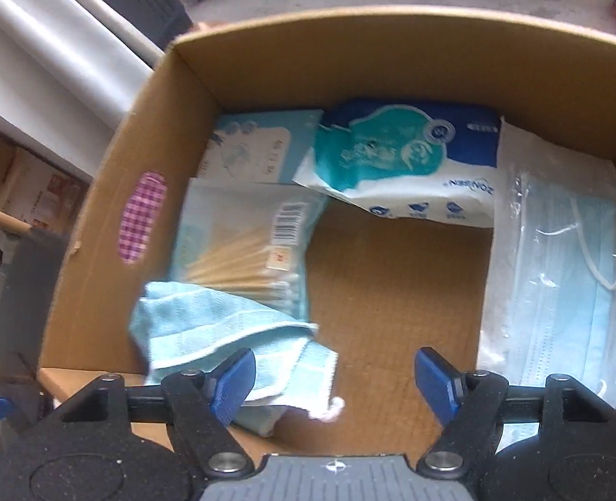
For the spot at pixel <186, 449> versus the light blue cloth located at <220, 325>, closer to the camera is the spot at pixel <186, 449>.
The nearer to the camera, of the spot at pixel <134, 192> and the spot at pixel <562, 127>, is the spot at pixel <562, 127>.
From the viewpoint, the spot at pixel <286, 245> is farther than the spot at pixel <451, 343> by approximately 1.7in.
In camera coordinates, the spot at pixel <51, 173> has a depth of 43.4in.
